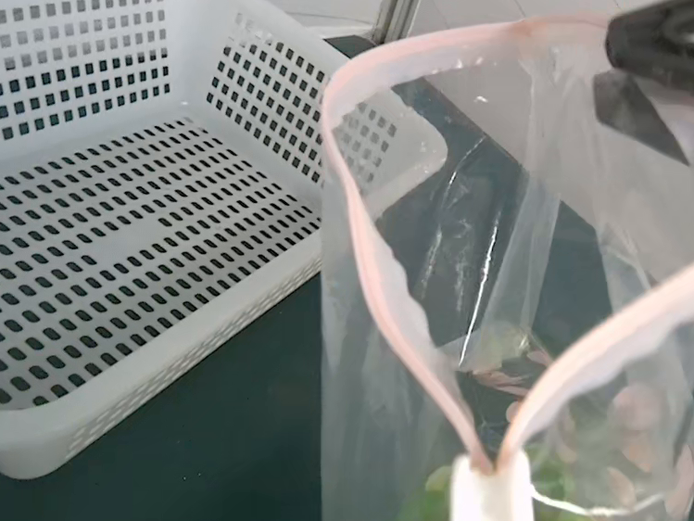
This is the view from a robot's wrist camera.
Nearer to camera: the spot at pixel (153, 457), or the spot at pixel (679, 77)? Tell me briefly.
I'd say the spot at pixel (679, 77).
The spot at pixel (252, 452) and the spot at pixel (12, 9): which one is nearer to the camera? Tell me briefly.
The spot at pixel (252, 452) is nearer the lens.
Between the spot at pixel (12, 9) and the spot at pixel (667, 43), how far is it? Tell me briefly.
~42.1 cm
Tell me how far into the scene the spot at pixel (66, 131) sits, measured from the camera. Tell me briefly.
Approximately 50.7 cm.
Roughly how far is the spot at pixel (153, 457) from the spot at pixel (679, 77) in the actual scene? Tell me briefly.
32.3 cm or so.
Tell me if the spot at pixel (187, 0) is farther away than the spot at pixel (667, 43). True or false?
True
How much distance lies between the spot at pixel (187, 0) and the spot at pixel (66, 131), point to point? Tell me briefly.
Close to 13.3 cm.
